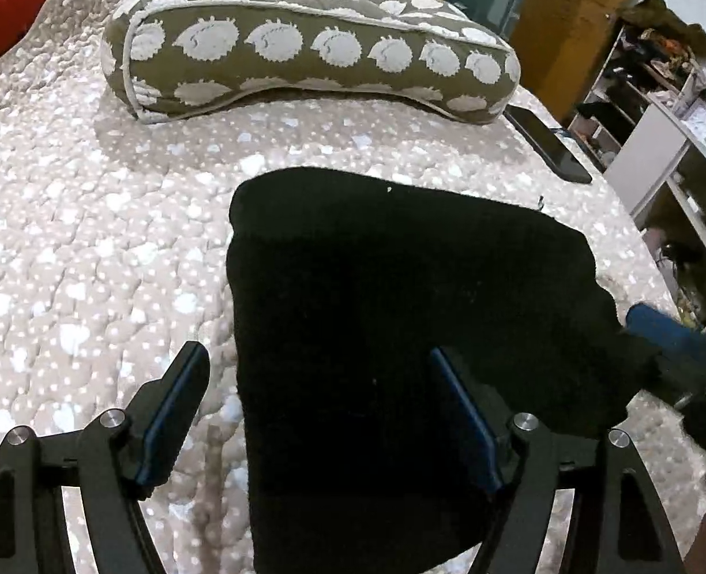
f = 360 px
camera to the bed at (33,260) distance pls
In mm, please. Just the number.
140

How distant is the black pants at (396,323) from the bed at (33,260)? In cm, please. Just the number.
19.7

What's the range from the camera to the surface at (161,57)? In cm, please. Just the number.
18.3

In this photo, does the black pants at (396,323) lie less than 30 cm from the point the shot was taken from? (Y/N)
Y

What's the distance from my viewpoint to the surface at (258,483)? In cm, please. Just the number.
9.4

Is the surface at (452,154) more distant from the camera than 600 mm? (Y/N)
N

